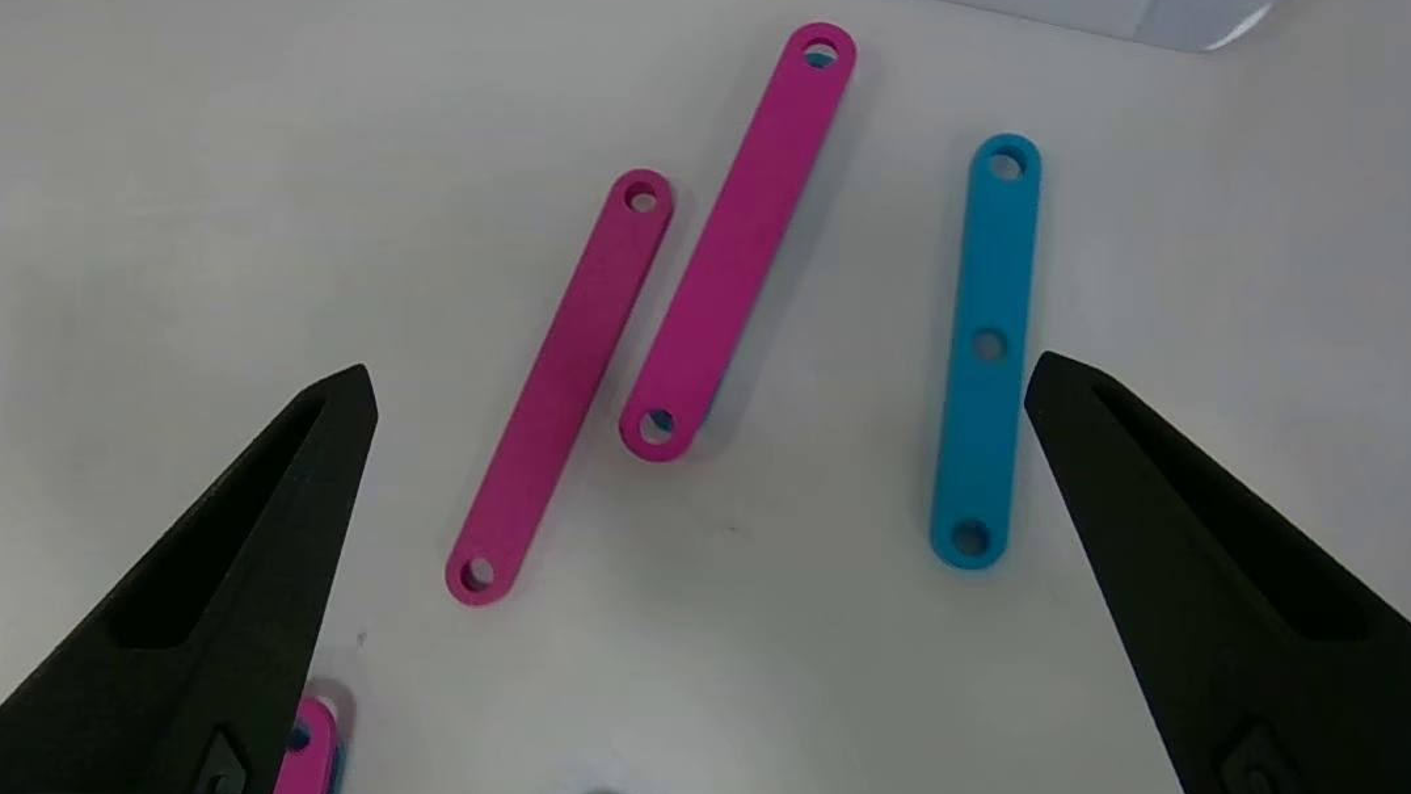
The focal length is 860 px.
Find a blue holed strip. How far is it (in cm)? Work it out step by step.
Location: (1005, 171)
Edges: (965, 569), (1006, 134)
Size in pixels = sqrt((1006 - 965)**2 + (569 - 134)**2) = 437 px
Real size ~ 11.8 cm
Depth = focal length * real size / size in pixels = 860 * 11.8 / 437 = 23.2 cm
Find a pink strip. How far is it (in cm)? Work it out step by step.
Location: (754, 206)
Edges: (644, 458), (833, 27)
Size in pixels = sqrt((833 - 644)**2 + (458 - 27)**2) = 471 px
Real size ~ 13.1 cm
Depth = focal length * real size / size in pixels = 860 * 13.1 / 471 = 23.9 cm
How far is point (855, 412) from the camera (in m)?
0.231
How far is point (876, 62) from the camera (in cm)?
24.7
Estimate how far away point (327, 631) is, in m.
0.235
